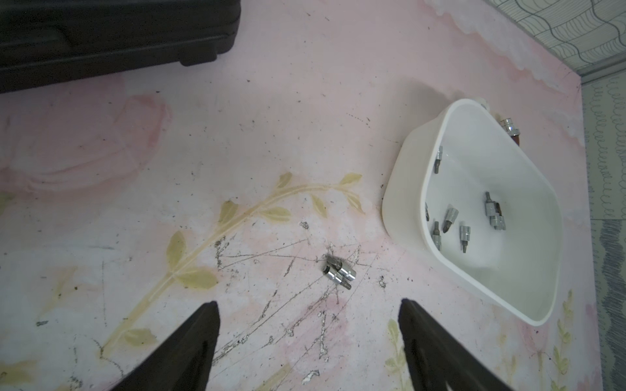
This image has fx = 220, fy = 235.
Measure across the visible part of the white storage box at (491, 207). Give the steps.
Actual size ≈ 24.5 cm
Opposite edges: (400, 148), (562, 254)
Size in the image = √((562 - 400)² + (254 - 148)²) = 194 px
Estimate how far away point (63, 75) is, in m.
0.14
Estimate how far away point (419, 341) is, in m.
0.08
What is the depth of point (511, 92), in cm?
38.8
